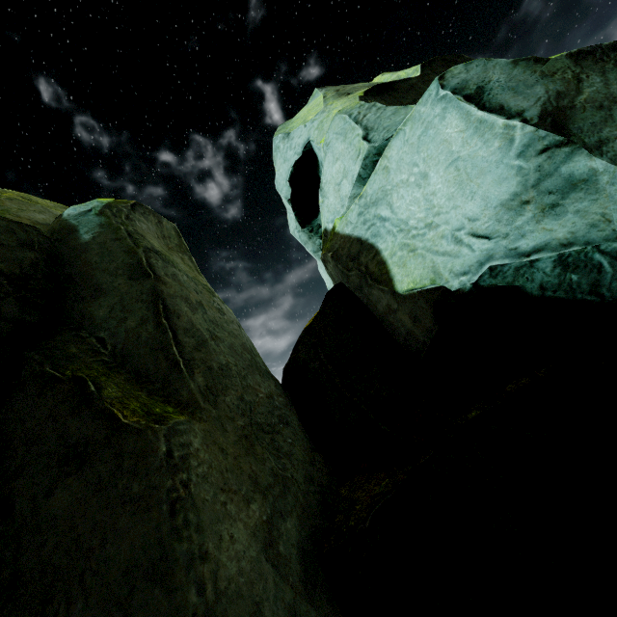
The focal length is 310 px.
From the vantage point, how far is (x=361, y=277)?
9.06ft

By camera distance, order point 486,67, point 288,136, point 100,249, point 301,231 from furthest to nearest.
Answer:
point 301,231 → point 288,136 → point 100,249 → point 486,67

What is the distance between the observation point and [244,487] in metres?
1.66

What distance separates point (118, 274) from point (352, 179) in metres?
2.16

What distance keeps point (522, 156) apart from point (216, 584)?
2.48 meters

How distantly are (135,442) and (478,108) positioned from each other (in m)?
2.56

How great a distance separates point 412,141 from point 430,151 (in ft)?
0.62

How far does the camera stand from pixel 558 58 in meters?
1.82

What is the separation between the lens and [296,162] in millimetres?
4348

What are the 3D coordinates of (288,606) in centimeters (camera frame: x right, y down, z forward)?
(-9, 131, 135)

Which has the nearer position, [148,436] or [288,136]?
[148,436]

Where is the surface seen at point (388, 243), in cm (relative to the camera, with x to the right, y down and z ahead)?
(67, -54, 256)

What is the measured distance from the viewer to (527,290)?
6.06ft

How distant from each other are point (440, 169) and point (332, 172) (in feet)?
4.46

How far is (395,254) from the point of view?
8.06ft

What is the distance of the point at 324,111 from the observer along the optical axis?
13.1ft

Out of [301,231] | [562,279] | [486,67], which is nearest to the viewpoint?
[562,279]

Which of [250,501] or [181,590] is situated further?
[250,501]

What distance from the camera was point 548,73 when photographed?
5.90 ft

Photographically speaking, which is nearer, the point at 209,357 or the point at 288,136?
the point at 209,357

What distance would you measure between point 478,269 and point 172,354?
2.05 meters

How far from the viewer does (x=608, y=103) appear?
1.67 metres

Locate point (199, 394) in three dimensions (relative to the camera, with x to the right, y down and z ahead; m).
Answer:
(-0.71, 0.56, 1.99)
